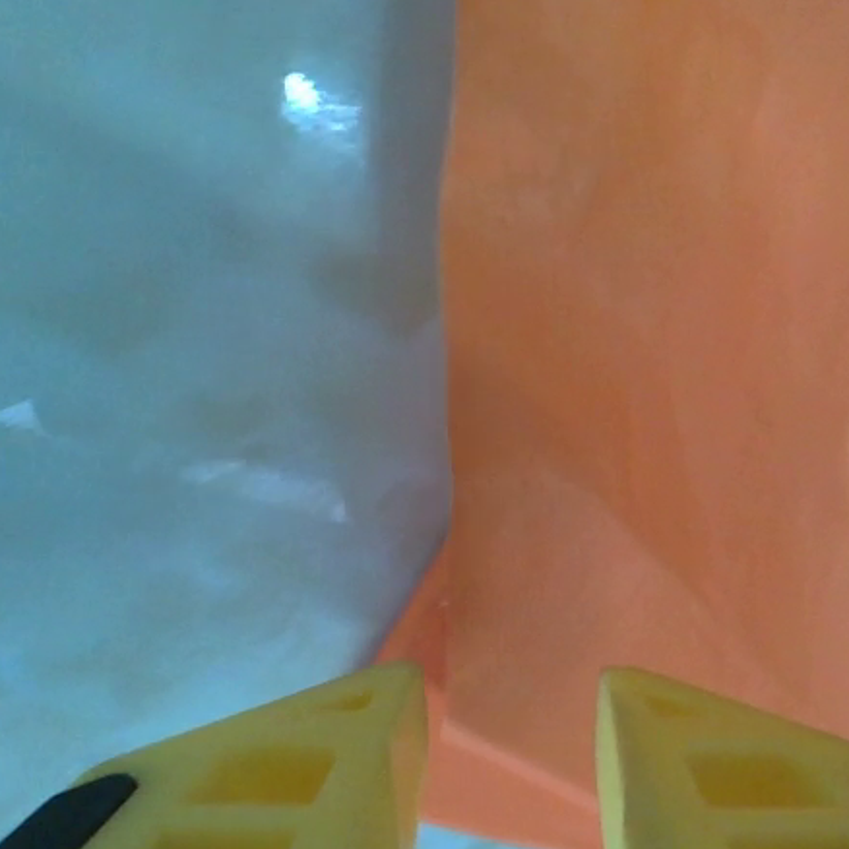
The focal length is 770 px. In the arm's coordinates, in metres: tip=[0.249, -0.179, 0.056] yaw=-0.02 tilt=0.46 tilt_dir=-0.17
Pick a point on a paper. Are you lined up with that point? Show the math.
Paper: at (751, 340)
Where the gripper would land: (398, 515)
Error right in the image ~ 0.068 m
Error up in the image ~ 0.020 m
Image right, in the arm's axes = (cos(yaw), sin(yaw)) = (cos(-0.02), sin(-0.02)) = (1.000, -0.020)
Image up, in the arm's axes = (-sin(yaw), cos(yaw)) = (0.020, 1.000)
Move = error right * image right + error up * image up = 0.068 * (1.000, -0.020) + 0.020 * (0.020, 1.000) = (0.068, 0.019) m
New position = tip + move = (0.249, -0.179) + (0.068, 0.019) = (0.317, -0.160) m
Length of the move = sqrt(0.068**2 + 0.019**2) = 0.071 m
Lined up (within 0.02 m)? 0.071 >= 0.02, so no
